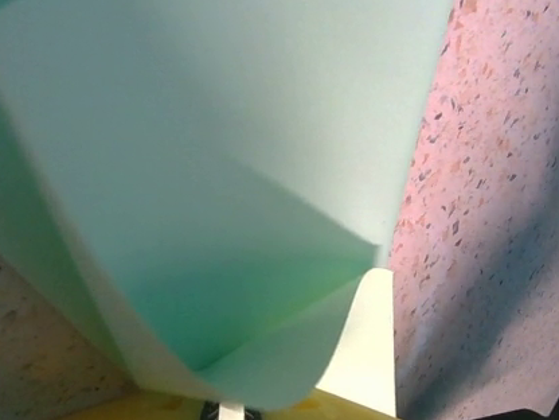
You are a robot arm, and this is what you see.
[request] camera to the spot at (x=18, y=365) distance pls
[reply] 6.1 centimeters
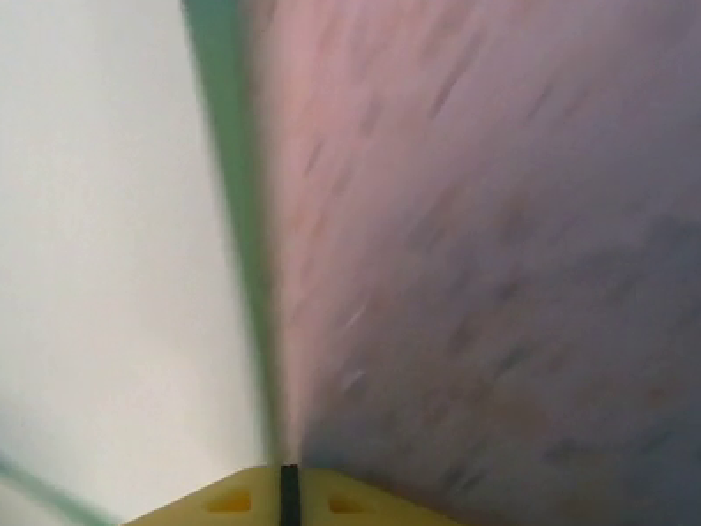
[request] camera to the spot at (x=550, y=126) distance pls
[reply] 6.5 centimeters
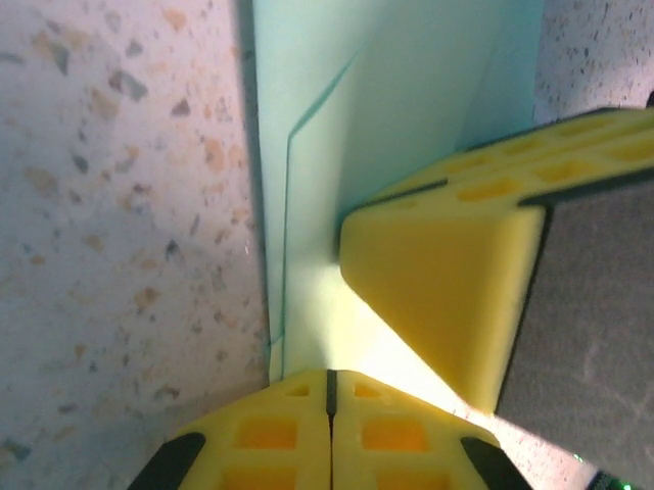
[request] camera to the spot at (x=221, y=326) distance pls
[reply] 7.5 centimeters
